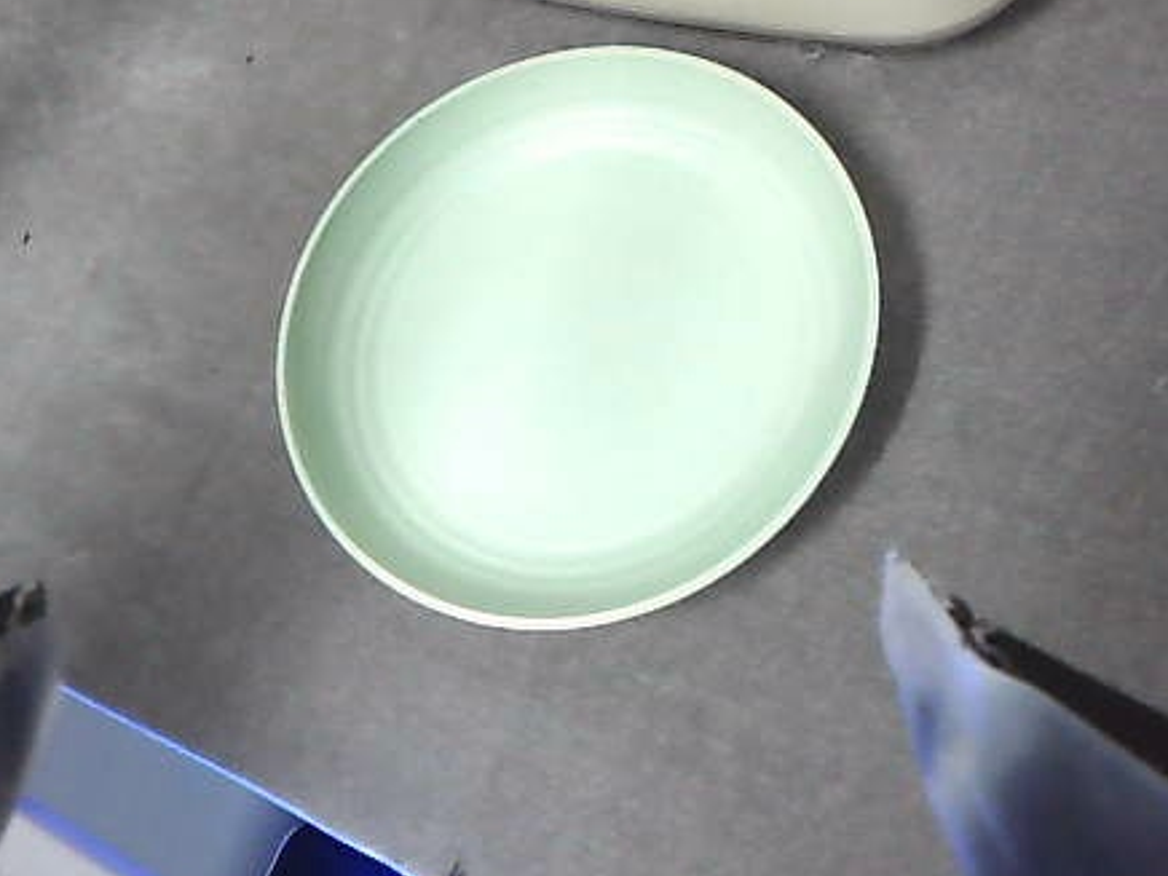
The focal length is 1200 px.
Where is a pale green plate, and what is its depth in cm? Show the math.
Location: (577, 344)
Edge pixels: (279, 338), (874, 338)
Apparent size = 874 - 279 = 595 px
Physical size: about 19.4 cm
Depth = focal length * physical size / apparent size = 1200 * 19.4 / 595 = 39.1 cm
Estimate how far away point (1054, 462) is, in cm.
34.1
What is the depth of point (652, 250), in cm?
40.4
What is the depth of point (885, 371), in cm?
36.7
